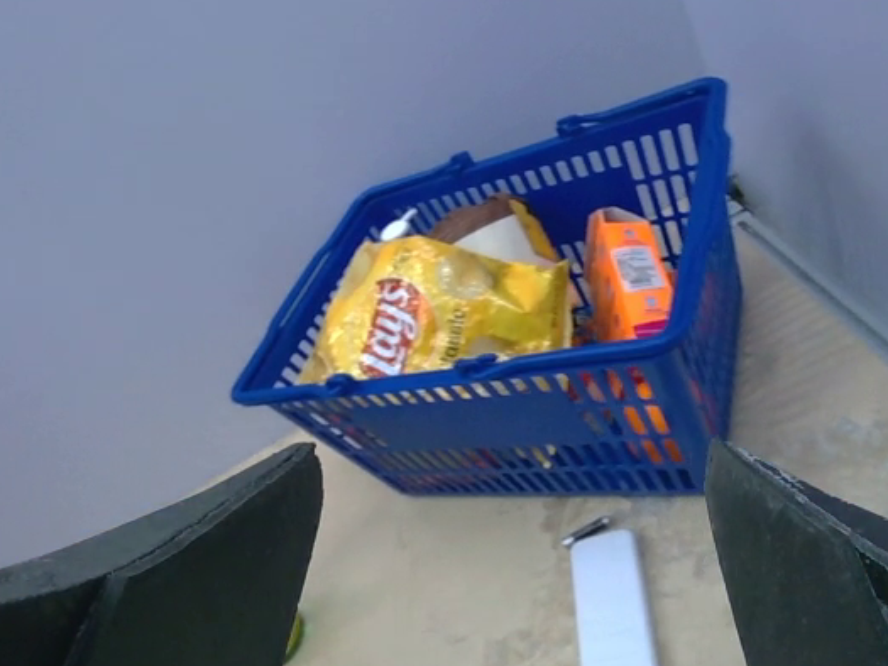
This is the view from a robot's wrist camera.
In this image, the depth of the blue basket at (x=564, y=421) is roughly 47 cm.
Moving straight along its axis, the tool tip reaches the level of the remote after 7 cm.
